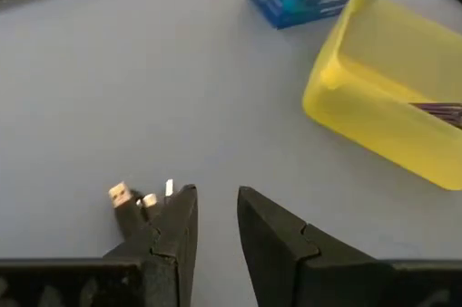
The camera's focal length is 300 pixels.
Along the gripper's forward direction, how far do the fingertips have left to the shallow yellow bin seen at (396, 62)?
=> Around 266 mm to go.
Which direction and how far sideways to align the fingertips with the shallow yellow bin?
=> 232 mm right, roughly.
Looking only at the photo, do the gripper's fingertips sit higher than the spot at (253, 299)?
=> Yes.
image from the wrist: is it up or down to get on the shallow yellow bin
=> Up.
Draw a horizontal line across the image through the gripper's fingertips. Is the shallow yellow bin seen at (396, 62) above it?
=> Yes.
